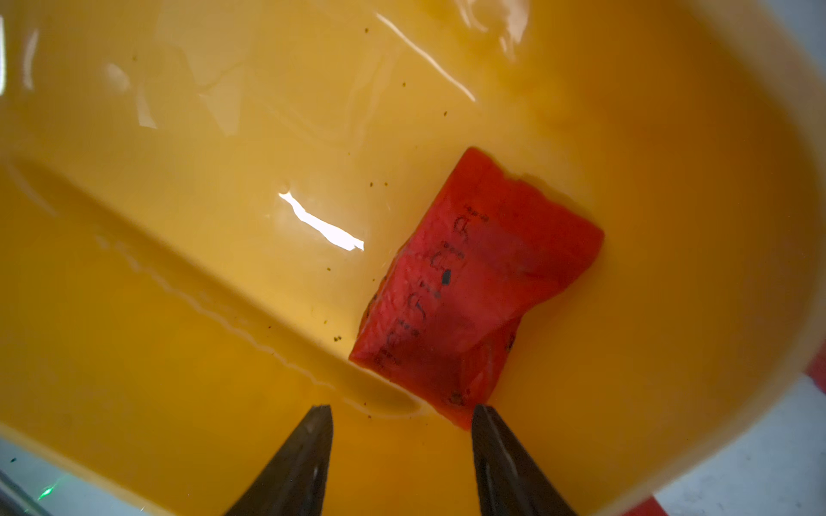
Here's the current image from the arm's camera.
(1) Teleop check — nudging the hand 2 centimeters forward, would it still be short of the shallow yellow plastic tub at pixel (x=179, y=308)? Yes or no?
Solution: Yes.
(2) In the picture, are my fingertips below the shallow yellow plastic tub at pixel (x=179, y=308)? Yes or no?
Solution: Yes.
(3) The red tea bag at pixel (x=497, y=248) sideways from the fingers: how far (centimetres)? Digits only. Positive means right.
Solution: +2.9
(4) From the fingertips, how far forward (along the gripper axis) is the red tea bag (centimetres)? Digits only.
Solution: 2.1
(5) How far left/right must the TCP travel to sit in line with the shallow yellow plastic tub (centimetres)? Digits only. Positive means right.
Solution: -9.9
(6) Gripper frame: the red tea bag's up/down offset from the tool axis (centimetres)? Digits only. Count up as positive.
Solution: +4.9
